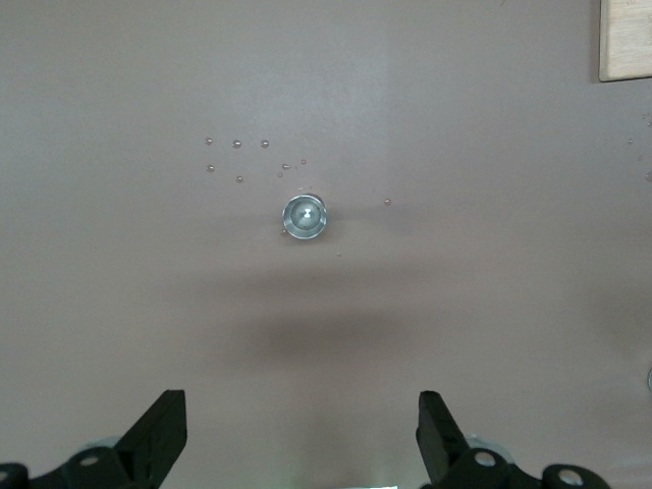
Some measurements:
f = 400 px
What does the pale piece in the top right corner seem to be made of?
Light-coloured wood
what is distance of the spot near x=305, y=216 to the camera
Somewhere near 43.6 centimetres.
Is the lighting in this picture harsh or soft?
Soft, with blurry shadows
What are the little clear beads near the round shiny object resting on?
They are resting on the plain greyish surface.
